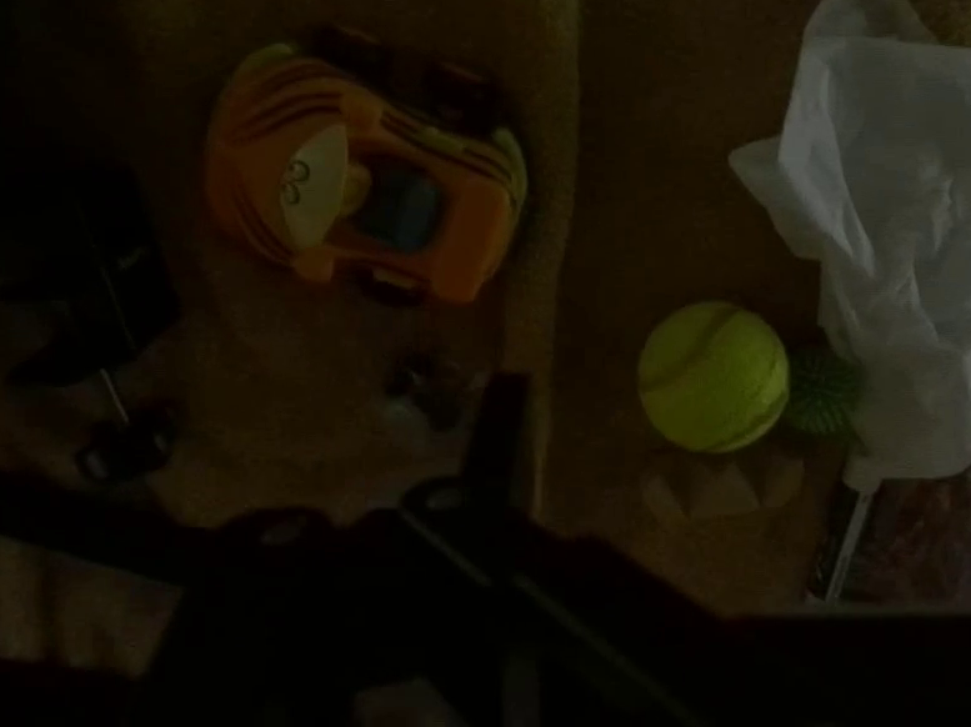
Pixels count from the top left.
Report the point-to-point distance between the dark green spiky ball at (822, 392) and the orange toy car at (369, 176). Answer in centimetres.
Around 20.5 centimeters, point to point.
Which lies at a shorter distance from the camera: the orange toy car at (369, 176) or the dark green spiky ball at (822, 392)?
Should be the orange toy car.
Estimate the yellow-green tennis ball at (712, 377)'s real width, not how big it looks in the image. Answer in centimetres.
Something like 6.1 centimeters.
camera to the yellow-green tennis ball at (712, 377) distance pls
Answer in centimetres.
Its depth is about 35.6 centimeters.
